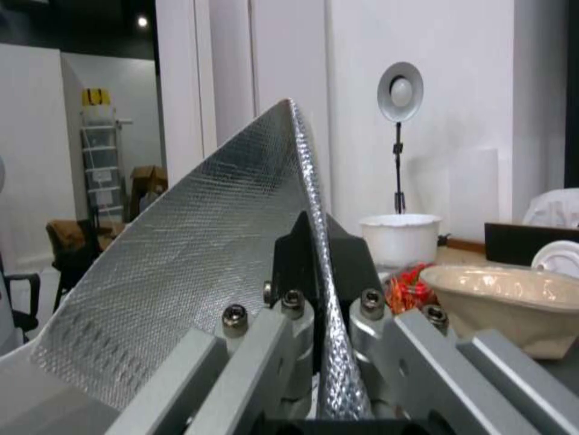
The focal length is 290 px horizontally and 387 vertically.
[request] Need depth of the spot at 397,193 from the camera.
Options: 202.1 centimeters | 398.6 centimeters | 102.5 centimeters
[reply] 102.5 centimeters
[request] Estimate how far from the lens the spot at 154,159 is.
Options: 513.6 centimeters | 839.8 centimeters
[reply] 513.6 centimeters
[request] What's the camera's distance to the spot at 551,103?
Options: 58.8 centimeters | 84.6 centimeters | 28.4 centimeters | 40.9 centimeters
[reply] 84.6 centimeters
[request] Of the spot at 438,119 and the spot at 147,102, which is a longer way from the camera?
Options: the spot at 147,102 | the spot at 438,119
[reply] the spot at 147,102
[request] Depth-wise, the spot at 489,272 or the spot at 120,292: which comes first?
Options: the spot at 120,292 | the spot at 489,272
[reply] the spot at 120,292
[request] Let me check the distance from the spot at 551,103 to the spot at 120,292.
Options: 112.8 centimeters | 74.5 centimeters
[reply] 112.8 centimeters
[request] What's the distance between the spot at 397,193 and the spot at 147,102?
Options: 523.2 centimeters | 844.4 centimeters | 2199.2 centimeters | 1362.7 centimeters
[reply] 523.2 centimeters
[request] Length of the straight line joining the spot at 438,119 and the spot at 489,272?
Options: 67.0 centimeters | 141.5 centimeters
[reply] 67.0 centimeters
